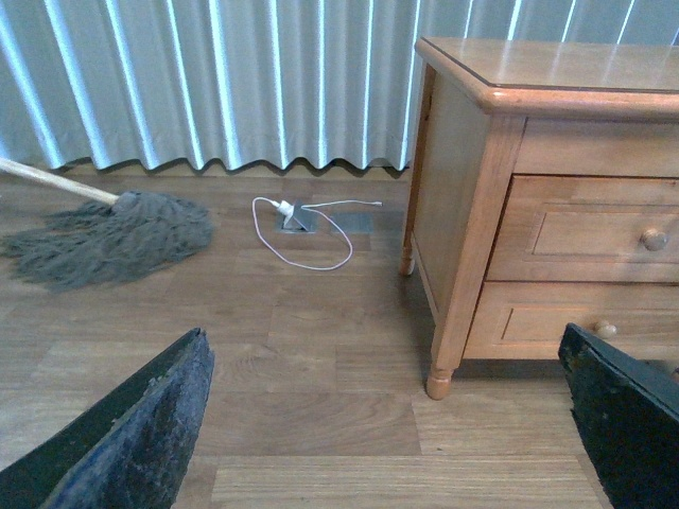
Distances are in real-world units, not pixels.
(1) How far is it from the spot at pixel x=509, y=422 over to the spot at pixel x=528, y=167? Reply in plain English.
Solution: Taking depth into account, the spot at pixel x=509, y=422 and the spot at pixel x=528, y=167 are 17.1 inches apart.
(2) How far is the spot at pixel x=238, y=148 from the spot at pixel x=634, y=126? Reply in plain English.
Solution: Measured point to point, the spot at pixel x=238, y=148 and the spot at pixel x=634, y=126 are 47.2 inches apart.
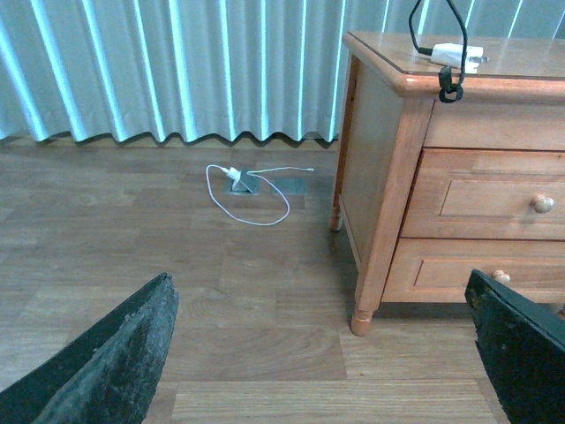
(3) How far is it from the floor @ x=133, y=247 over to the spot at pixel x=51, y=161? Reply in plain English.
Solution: Taking depth into account, the floor @ x=133, y=247 and the spot at pixel x=51, y=161 are 25.8 inches apart.
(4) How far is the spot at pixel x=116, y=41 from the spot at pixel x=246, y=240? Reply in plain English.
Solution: Measured point to point, the spot at pixel x=116, y=41 and the spot at pixel x=246, y=240 are 33.9 inches apart.
